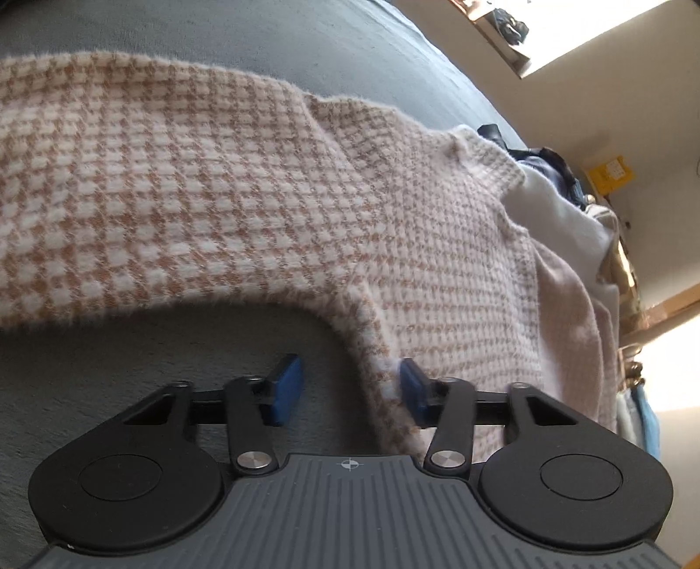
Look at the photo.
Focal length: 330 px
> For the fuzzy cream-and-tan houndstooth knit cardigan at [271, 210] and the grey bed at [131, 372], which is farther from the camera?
the fuzzy cream-and-tan houndstooth knit cardigan
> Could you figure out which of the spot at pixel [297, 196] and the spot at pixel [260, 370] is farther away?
the spot at pixel [297, 196]
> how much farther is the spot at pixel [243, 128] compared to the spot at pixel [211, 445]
2 in
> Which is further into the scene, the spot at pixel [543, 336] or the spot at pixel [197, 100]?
the spot at pixel [543, 336]
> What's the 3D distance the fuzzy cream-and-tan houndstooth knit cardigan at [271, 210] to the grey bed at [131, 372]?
4 in
